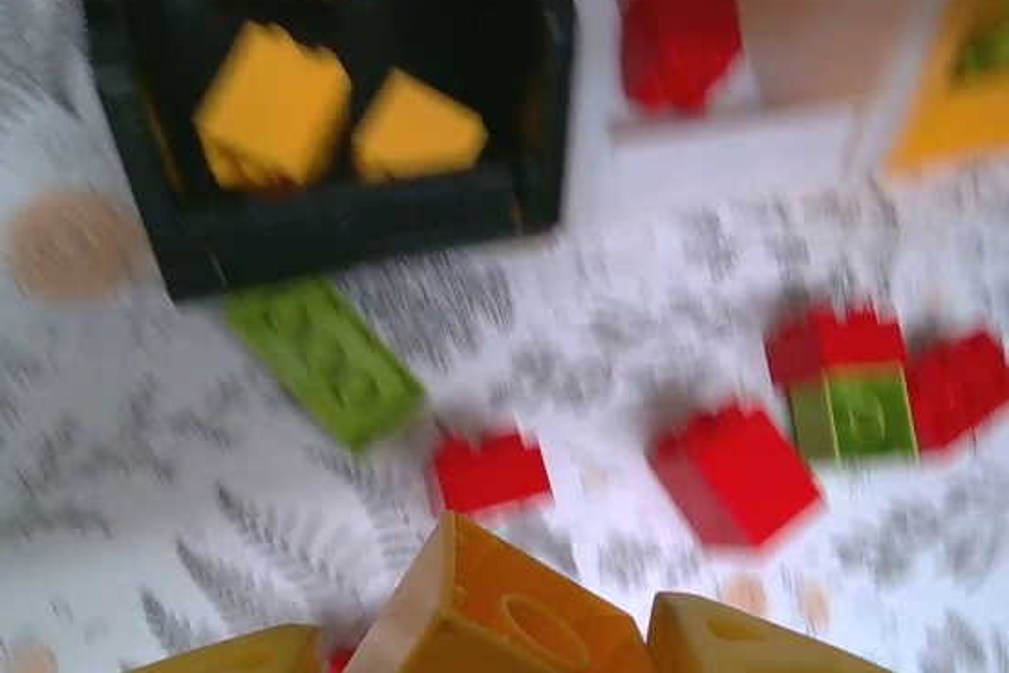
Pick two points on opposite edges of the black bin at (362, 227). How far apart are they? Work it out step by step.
True size ~ 12.0 cm
Edge pixels: (108, 122), (571, 122)
Size in pixels = 571 - 108 = 463 px
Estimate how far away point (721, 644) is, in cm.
7.8
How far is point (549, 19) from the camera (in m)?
0.184
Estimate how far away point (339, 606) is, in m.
0.221
